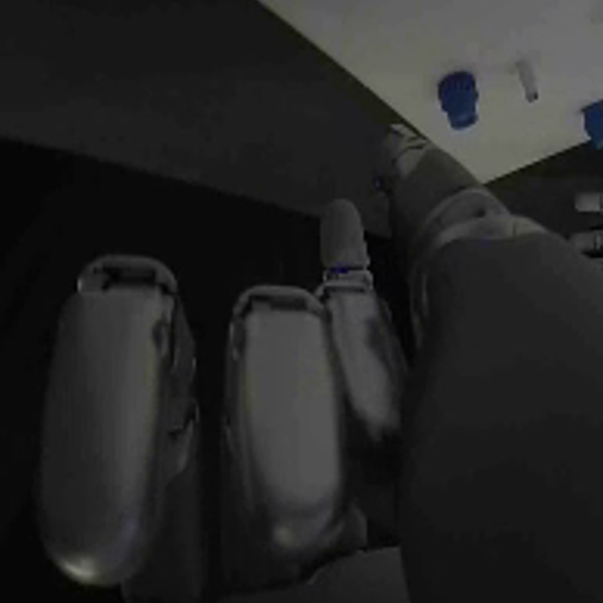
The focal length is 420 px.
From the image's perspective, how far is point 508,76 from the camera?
20.2 cm

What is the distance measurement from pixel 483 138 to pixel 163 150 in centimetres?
21.3

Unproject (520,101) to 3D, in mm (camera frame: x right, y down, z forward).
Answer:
(133, -104, 224)

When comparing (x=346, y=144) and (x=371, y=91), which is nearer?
(x=371, y=91)

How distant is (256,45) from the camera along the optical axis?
0.588ft

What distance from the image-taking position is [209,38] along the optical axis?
172mm

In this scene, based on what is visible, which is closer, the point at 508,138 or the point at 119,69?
the point at 119,69

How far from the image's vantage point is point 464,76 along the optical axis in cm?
19.6

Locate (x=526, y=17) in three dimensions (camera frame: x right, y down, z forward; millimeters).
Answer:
(100, -111, 158)

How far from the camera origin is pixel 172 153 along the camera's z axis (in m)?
0.249

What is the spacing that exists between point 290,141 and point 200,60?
0.281ft

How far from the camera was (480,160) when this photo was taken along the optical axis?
297 millimetres

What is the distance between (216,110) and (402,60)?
100 mm

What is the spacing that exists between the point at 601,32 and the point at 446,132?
0.111 m

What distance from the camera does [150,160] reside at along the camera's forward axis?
24.9 centimetres

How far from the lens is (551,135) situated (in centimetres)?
26.8

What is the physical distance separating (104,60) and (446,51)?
0.161 metres

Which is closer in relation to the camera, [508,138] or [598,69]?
[598,69]

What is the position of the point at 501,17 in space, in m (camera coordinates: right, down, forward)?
(0.087, -0.108, 0.160)

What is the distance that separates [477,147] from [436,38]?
124 mm

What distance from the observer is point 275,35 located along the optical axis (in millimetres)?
175
